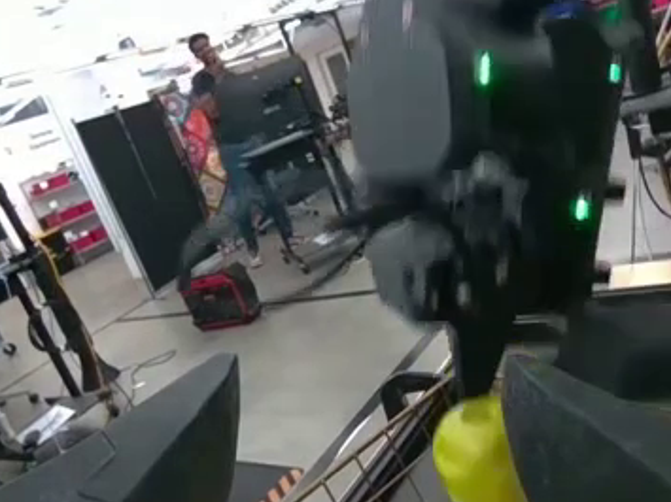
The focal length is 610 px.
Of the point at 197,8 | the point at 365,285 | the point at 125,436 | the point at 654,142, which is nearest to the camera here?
the point at 125,436

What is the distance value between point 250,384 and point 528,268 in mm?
2899

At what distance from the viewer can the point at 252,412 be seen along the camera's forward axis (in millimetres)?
2751

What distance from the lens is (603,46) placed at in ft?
0.86

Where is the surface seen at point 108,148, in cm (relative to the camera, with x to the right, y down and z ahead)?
(-181.0, -81.8, 485.4)

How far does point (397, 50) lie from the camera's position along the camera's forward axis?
23.5 cm

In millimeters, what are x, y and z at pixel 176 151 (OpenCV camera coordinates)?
(-1319, -819, 5075)

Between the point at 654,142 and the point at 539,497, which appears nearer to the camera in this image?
the point at 539,497

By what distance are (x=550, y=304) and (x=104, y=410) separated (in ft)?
10.95

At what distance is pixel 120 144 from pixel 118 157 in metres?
0.11

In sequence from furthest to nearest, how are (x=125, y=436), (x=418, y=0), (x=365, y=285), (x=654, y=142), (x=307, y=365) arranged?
(x=365, y=285)
(x=307, y=365)
(x=654, y=142)
(x=418, y=0)
(x=125, y=436)

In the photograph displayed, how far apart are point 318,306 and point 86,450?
3.72 meters

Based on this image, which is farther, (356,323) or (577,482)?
(356,323)

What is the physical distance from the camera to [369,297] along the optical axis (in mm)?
3597

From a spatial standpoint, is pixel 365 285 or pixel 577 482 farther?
pixel 365 285

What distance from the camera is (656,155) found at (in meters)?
1.16

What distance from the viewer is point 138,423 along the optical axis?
0.248 ft

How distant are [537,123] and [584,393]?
18.8 cm

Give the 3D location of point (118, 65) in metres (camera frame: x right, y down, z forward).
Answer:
(-1.815, -1.550, 5.098)

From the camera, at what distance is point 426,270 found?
0.26 m

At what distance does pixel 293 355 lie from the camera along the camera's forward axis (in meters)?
3.19

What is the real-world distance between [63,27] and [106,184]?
131.4 cm

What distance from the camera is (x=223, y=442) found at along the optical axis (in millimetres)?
91
